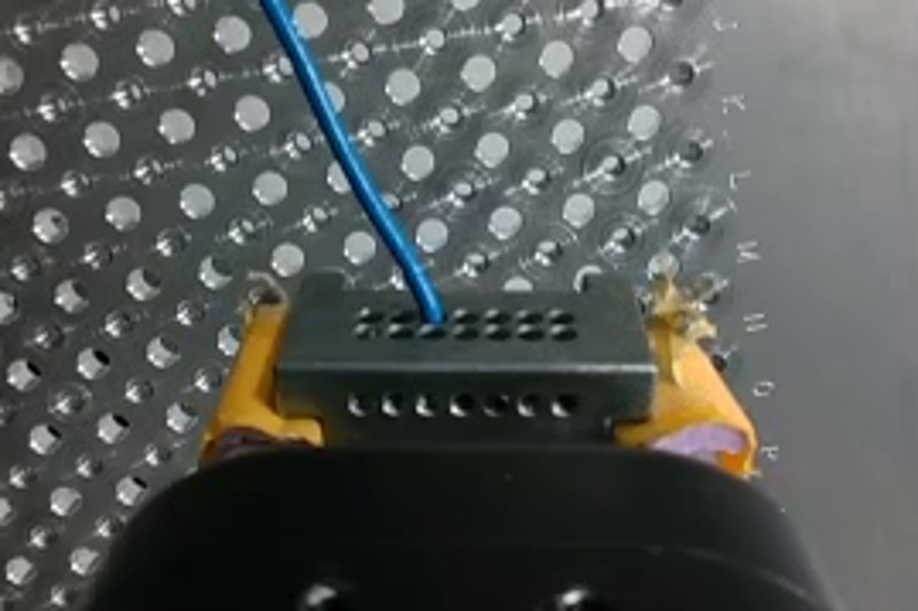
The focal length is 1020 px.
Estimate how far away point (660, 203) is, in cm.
27.8
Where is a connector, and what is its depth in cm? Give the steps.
Pixel: (459, 387)
Opposite edges: (278, 359), (653, 363)
Size in pixels = √((653 − 278)² + (363 − 359)²) = 375 px
Real size ≈ 4.5 cm
Depth = focal length × real size / size in pixels = 1020 × 4.5 / 375 = 12.2 cm
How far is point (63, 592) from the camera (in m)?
0.318
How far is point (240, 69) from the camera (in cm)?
26.8
